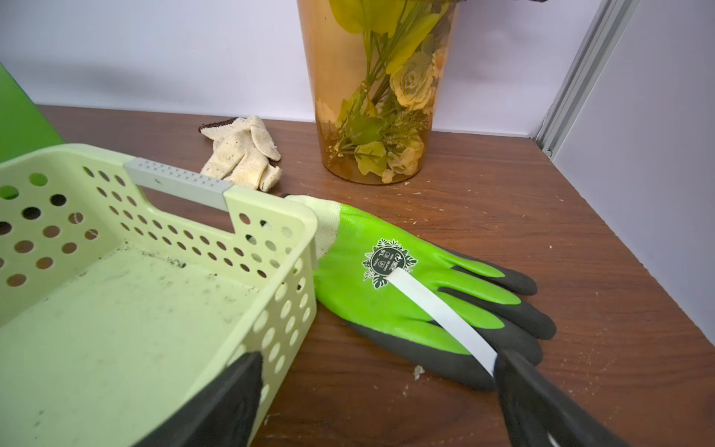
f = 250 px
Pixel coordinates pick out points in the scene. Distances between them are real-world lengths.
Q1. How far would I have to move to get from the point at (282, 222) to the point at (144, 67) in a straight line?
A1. Just about 50.0 cm.

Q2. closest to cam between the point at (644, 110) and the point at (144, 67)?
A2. the point at (644, 110)

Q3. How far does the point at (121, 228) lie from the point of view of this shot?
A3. I'd estimate 21.5 cm.

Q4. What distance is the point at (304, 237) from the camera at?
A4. Around 13.4 cm.

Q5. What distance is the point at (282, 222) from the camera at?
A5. That's 14.7 cm.

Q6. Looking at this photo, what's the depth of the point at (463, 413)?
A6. Looks like 14.7 cm.

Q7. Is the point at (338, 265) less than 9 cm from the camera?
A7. no

